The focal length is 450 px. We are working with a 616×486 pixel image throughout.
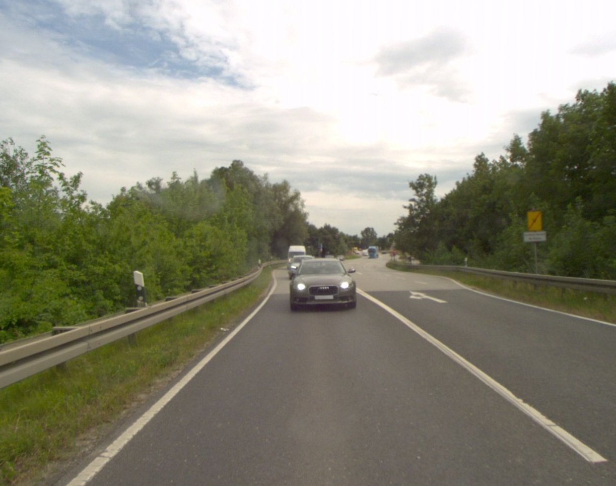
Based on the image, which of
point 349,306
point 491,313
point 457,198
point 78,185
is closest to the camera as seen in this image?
point 78,185

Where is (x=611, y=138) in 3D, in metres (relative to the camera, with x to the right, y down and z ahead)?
(16.72, -5.71, 25.14)

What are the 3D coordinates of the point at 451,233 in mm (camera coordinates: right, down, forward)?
(19843, -1124, 62422)

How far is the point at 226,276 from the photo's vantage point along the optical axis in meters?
23.6

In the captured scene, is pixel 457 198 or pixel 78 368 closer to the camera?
pixel 78 368

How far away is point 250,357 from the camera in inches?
289

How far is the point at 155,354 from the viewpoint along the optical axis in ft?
22.7

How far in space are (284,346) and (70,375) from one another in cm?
388

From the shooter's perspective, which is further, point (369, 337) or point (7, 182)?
point (7, 182)

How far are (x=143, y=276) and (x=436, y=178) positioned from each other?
46.2 m

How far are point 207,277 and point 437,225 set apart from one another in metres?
40.1

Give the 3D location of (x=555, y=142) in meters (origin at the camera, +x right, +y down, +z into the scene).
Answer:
(17.33, -6.97, 31.91)

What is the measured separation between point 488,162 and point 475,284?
113 ft

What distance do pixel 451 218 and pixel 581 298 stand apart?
42835 mm

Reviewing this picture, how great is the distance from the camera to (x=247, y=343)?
339 inches

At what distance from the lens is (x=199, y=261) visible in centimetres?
1784

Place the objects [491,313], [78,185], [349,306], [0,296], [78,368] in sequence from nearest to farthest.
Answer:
[78,368], [0,296], [78,185], [491,313], [349,306]

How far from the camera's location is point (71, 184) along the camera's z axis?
9.73 meters

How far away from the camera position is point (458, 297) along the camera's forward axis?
1599 cm

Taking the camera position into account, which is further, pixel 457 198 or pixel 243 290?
pixel 457 198

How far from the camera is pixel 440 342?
317 inches

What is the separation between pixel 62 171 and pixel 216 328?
511 cm

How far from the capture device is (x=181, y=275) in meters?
15.8
